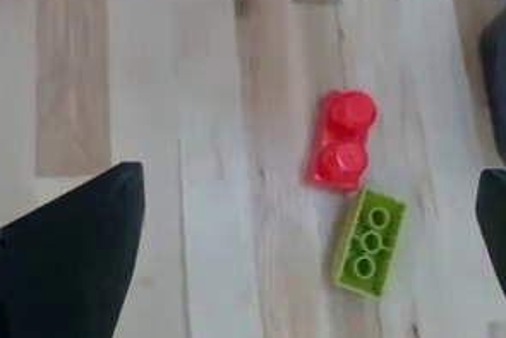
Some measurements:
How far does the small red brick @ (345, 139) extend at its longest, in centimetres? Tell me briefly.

It comes to about 6.7 cm.

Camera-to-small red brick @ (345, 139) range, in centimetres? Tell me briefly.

Approximately 35.7 cm.

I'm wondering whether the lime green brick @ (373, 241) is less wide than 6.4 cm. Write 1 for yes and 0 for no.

1

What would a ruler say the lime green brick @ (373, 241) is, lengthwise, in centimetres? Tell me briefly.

My estimate is 6.6 cm.

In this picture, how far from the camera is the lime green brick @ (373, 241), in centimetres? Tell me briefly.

35.9 cm from the camera.

